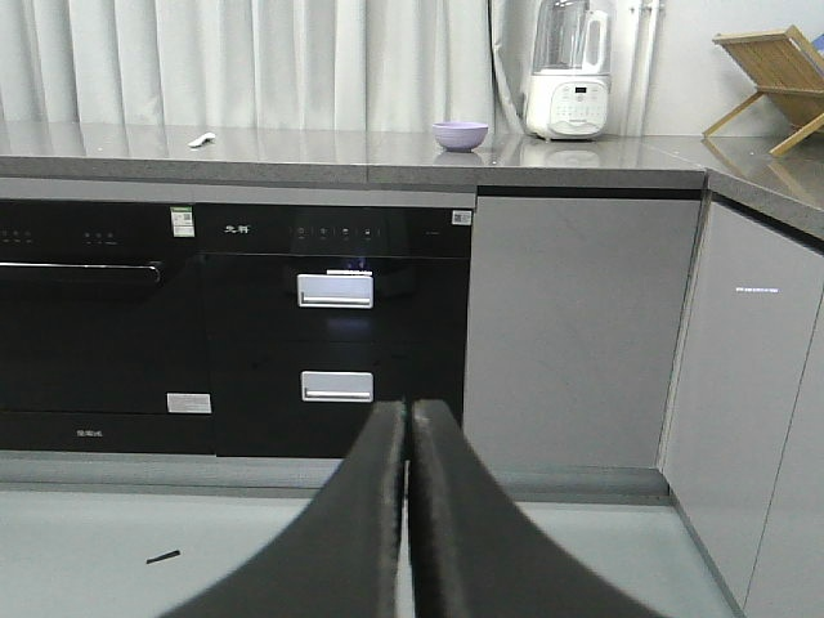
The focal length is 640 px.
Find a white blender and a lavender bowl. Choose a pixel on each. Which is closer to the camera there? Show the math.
White blender: pixel (567, 71), depth ≈ 165.6 cm
Lavender bowl: pixel (460, 135), depth ≈ 145.0 cm
Compare the depths: 145.0 < 165.6
Closer to the camera: lavender bowl
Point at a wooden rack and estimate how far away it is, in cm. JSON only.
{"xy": [773, 71], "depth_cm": 159.5}
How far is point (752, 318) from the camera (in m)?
1.12
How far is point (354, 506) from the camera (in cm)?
8.0
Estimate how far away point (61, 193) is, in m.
1.34
